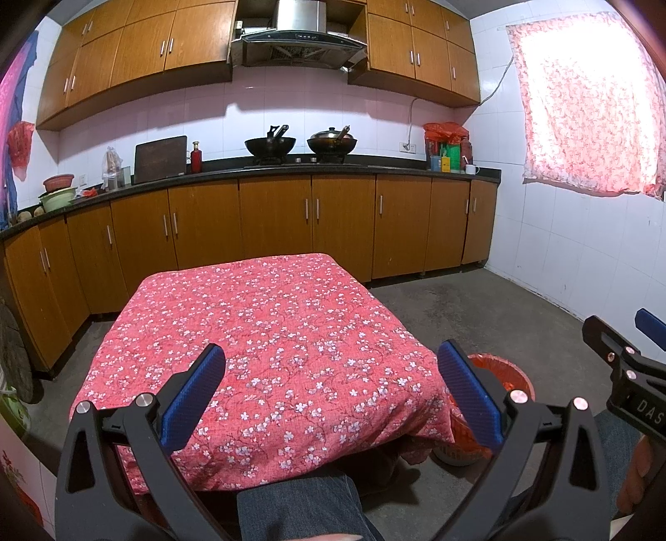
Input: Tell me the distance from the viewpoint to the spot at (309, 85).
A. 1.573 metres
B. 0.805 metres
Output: A
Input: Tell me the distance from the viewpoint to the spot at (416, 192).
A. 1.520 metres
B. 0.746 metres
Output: A
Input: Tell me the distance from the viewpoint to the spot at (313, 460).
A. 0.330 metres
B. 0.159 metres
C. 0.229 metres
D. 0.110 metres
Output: C
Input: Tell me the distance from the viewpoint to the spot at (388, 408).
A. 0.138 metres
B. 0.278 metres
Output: B
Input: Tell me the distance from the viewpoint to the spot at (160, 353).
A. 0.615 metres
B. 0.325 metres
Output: B
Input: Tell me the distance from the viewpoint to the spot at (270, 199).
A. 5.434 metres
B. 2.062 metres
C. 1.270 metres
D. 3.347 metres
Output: C
